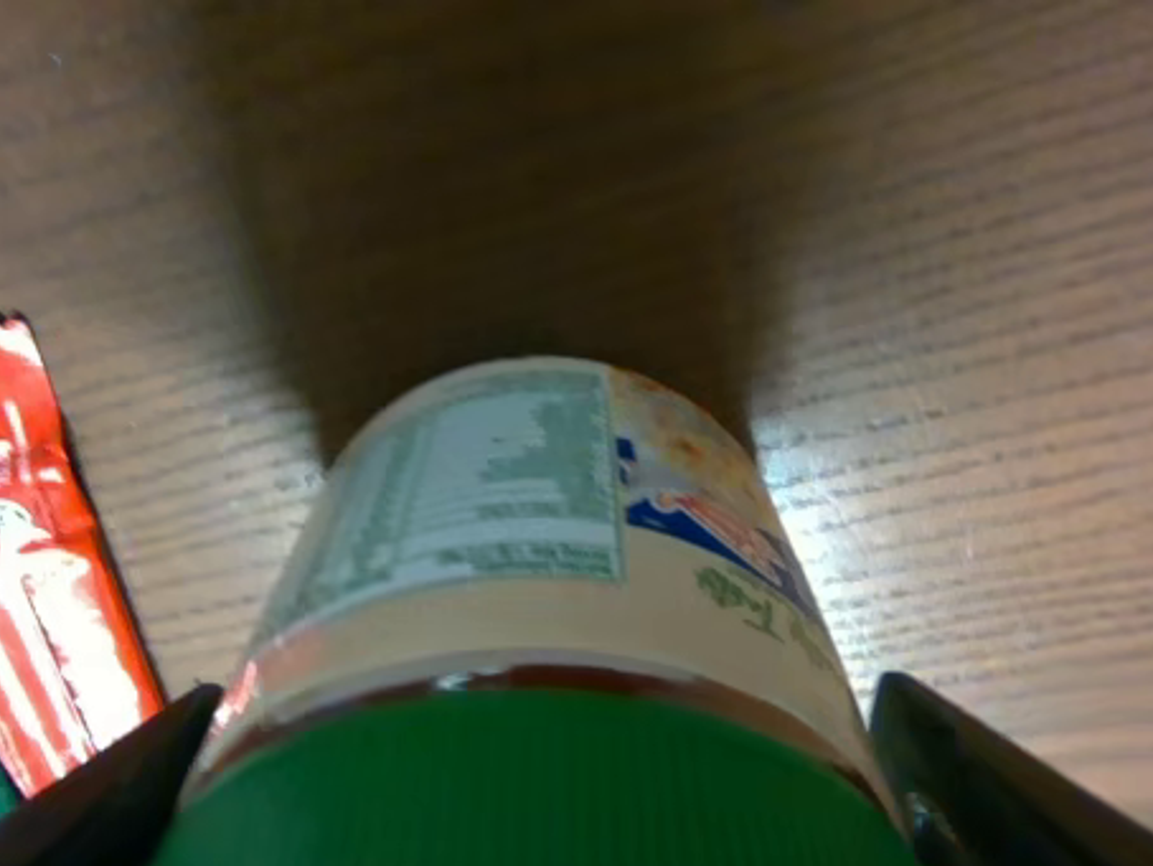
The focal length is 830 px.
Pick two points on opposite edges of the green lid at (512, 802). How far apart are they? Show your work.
Actual size ≈ 5.4 cm
Edges: (191, 802), (869, 802)
Size in the image = 869 - 191 = 678 px
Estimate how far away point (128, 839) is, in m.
0.070
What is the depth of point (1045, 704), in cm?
14.1
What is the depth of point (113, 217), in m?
0.104
